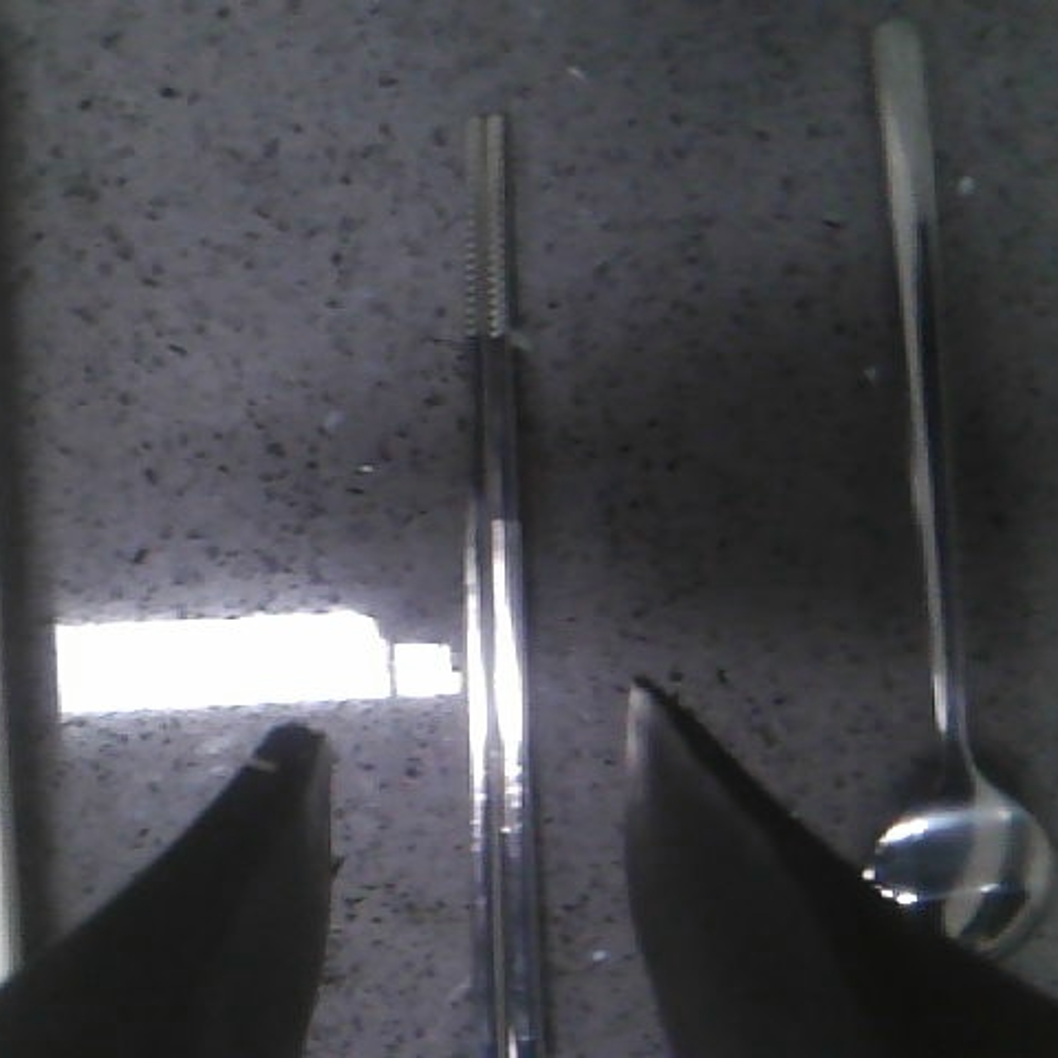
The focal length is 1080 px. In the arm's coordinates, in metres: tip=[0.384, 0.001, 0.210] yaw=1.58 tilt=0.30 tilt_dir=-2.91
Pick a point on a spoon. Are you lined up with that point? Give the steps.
Spoon: pixel (962, 860)
Where the gripper would land: (518, 633)
Gap right in the image ≈ 0.086 m
Gap up in the image ≈ -0.047 m
Image right, in the arm's axes = (cos(yaw), sin(yaw)) = (cos(1.58), sin(1.58)) = (-0.009, 1.000)
Image up, in the arm's axes = (-sin(yaw), cos(yaw)) = (-1.000, -0.009)
Move = gap right × image right + gap up × image up = 0.086 × (-0.009, 1.000) + (-0.047) × (-1.000, -0.009) = (0.046, 0.086) m
Goal = tip + move = (0.384, 0.001) + (0.046, 0.086) = (0.430, 0.087) m
Distance to move = √(0.046² + 0.086²) = 0.098 m
Lined up (within 0.02 m)? 0.098 ≥ 0.02, so no
